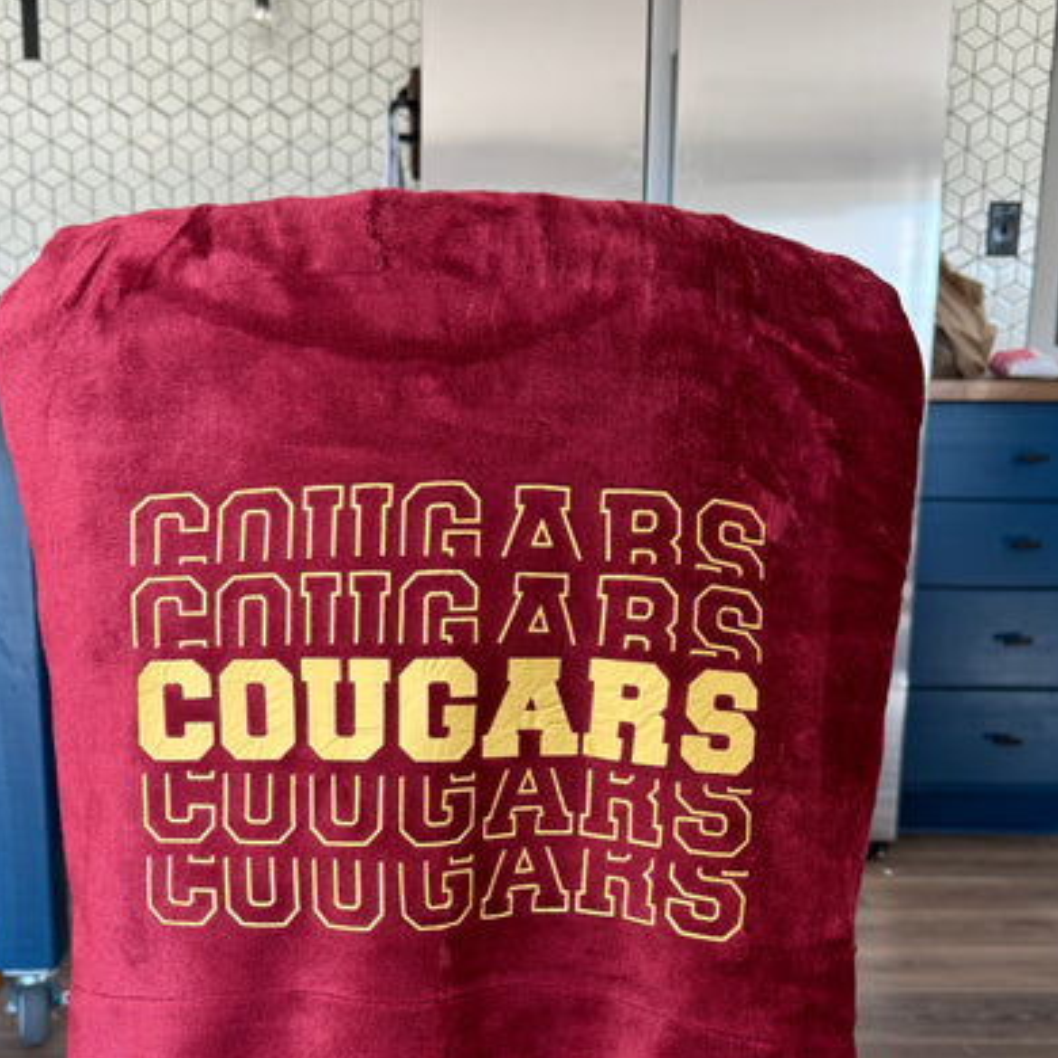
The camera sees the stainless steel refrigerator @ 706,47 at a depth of 3.16 m.
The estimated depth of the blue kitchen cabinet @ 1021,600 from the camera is 3.37 m.
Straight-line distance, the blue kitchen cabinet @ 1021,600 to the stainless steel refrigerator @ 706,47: 1.10 m.
